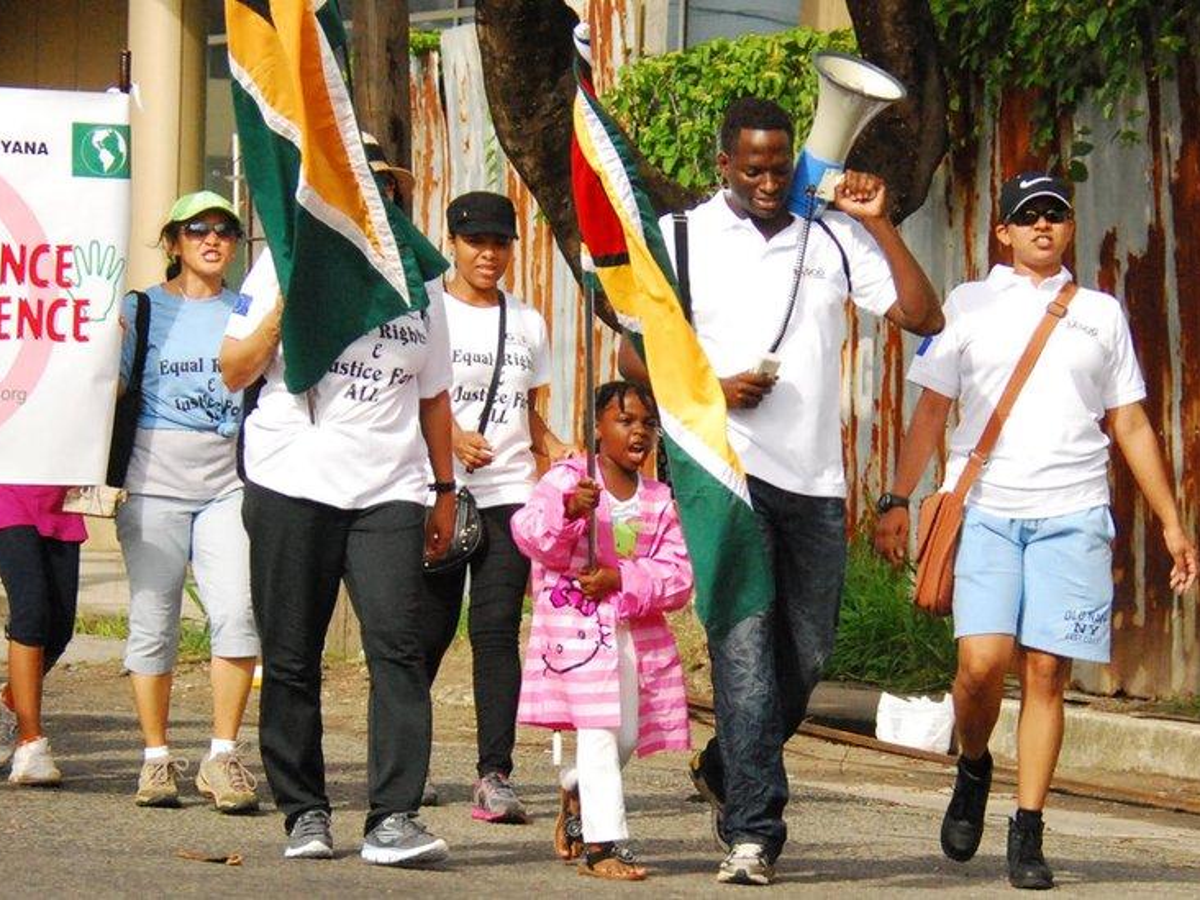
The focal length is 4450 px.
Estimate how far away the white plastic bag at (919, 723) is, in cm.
1696.7
